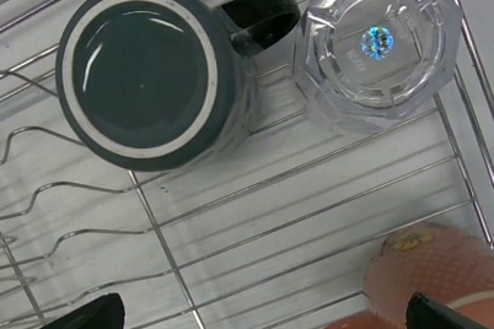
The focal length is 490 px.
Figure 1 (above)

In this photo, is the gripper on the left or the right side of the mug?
right
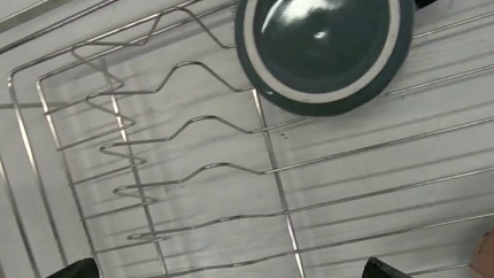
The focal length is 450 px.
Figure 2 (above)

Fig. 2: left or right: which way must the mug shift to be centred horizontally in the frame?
left
